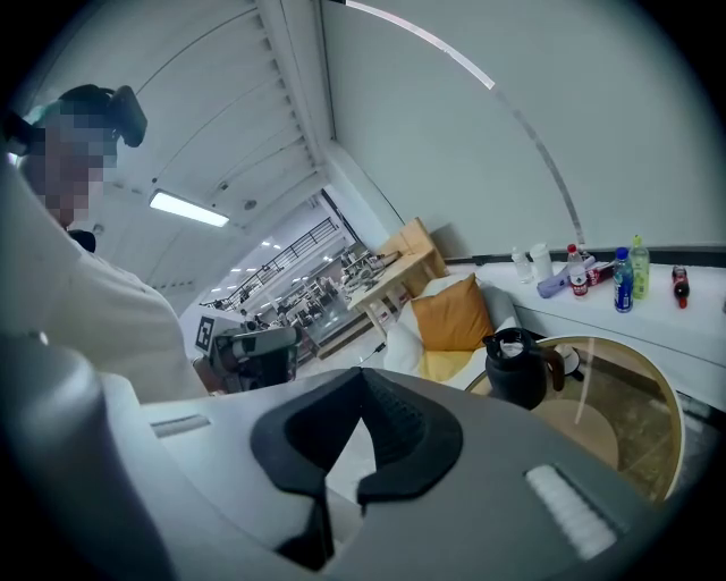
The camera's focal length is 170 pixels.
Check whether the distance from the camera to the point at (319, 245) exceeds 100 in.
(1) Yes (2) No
(1)
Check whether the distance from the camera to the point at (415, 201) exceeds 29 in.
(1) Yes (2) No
(1)
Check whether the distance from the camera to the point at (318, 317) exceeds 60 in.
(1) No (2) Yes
(2)
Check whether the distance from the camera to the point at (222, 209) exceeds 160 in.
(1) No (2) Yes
(1)
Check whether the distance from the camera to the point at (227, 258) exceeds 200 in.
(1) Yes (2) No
(2)
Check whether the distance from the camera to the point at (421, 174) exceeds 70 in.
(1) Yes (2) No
(2)
